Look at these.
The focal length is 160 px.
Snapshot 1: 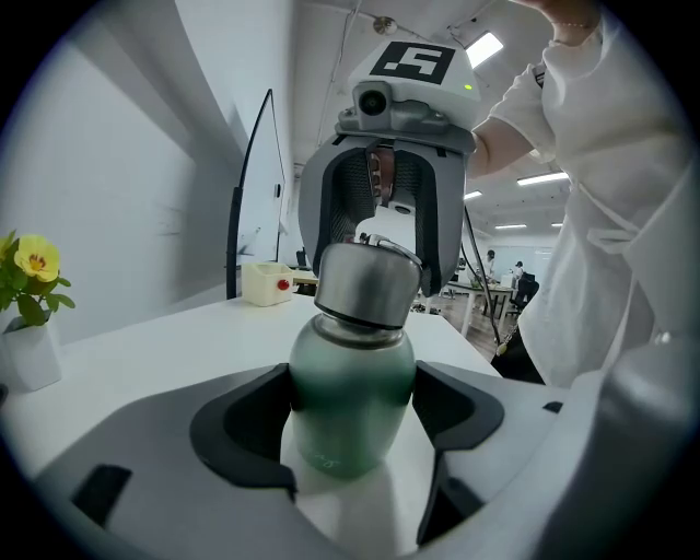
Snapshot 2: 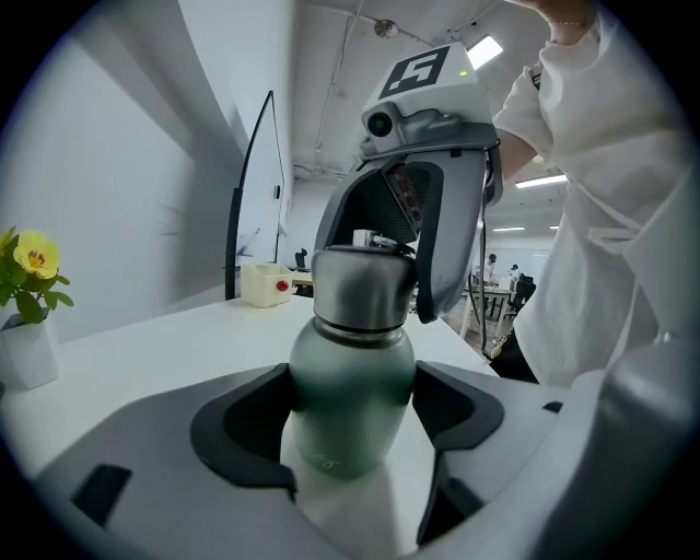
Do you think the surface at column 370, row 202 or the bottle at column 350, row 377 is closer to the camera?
bottle at column 350, row 377
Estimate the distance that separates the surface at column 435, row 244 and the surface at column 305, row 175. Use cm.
516.4
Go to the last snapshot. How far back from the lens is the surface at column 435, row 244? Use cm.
6.1
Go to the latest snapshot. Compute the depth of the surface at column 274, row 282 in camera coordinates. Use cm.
40.9
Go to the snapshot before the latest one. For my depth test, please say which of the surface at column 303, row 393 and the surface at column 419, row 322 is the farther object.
surface at column 419, row 322
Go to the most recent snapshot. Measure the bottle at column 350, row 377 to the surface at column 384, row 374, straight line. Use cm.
1.8
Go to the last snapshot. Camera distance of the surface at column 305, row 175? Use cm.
409.6
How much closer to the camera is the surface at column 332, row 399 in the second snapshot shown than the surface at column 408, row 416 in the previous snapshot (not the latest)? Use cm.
4.8
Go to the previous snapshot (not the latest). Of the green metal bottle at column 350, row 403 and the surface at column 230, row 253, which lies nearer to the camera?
green metal bottle at column 350, row 403
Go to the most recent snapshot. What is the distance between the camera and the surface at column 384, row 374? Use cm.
7.9
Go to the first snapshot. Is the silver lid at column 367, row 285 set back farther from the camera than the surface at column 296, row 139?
No.
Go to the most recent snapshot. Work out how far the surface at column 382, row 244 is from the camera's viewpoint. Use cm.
8.6
